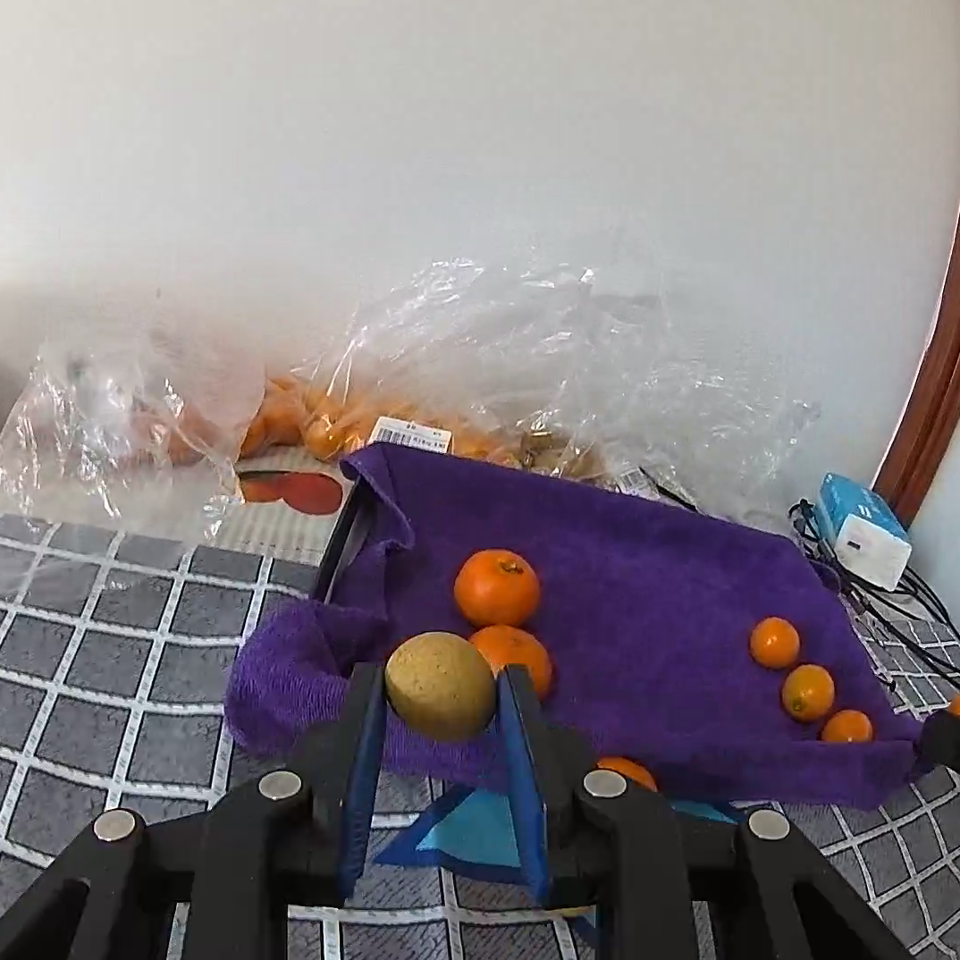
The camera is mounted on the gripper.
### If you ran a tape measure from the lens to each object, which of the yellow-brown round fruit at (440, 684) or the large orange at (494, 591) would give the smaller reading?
The yellow-brown round fruit.

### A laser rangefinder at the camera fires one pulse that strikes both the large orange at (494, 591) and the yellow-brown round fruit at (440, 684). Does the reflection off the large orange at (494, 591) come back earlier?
No.

